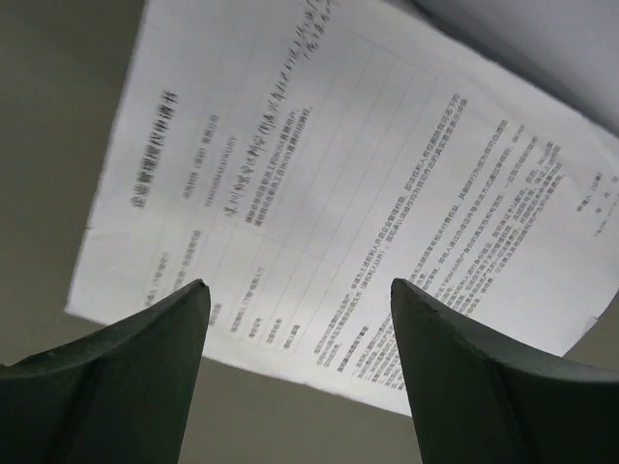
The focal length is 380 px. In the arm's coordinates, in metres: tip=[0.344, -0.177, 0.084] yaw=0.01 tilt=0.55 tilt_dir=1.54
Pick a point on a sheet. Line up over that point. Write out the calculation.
Sheet: pixel (310, 152)
Going straight down, the gripper lands at: (298, 239)
Gap right in the image ≈ 0.006 m
Gap up in the image ≈ 0.046 m
Image right, in the arm's axes = (cos(yaw), sin(yaw)) = (cos(0.01), sin(0.01)) = (1.000, 0.010)
Image up, in the arm's axes = (-sin(yaw), cos(yaw)) = (-0.010, 1.000)
Move = gap right × image right + gap up × image up = 0.006 × (1.000, 0.010) + 0.046 × (-0.010, 1.000) = (0.006, 0.046) m
New position = tip + move = (0.344, -0.177) + (0.006, 0.046) = (0.350, -0.131) m
Length of the move = √(0.006² + 0.046²) = 0.046 m
Already lined up (within 0.02 m)? 0.046 ≥ 0.02, so no
